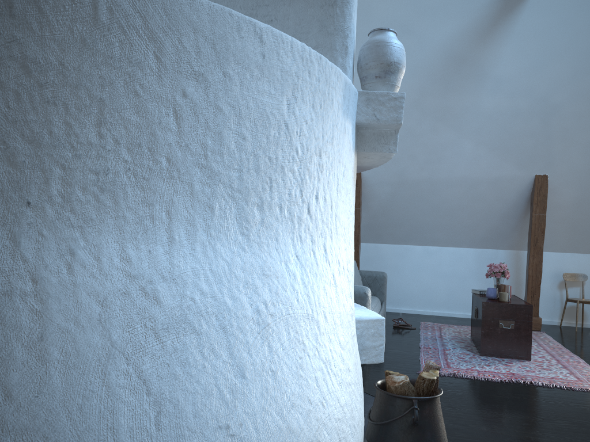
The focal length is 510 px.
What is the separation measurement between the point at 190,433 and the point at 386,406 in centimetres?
156

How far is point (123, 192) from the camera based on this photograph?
116 centimetres

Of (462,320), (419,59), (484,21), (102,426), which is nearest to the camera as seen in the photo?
(102,426)

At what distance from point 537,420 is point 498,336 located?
1.68m

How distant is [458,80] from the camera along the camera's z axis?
5577 millimetres

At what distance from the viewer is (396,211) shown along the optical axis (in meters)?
6.85

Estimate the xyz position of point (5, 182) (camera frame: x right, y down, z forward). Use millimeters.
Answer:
(-600, -81, 1058)

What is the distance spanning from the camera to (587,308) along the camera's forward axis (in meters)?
6.60

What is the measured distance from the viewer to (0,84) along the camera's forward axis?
1061 mm

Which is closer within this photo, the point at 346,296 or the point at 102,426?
the point at 102,426

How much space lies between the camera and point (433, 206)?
21.9 ft

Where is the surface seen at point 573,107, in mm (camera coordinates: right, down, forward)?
(2999, -1219, 5501)

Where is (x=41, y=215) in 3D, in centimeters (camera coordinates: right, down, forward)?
(-53, -1, 107)

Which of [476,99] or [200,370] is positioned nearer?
[200,370]

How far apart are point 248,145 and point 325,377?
26.2 inches

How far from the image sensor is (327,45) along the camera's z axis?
6.71 feet

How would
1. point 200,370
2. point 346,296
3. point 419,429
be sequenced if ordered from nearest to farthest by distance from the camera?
1. point 200,370
2. point 346,296
3. point 419,429

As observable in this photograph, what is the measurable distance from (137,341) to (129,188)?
351 mm

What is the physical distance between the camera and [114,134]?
45.7 inches

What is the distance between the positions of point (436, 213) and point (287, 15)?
5076 millimetres

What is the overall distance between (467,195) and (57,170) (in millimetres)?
6012

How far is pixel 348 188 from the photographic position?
1.95 m

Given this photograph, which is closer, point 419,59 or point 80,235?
point 80,235
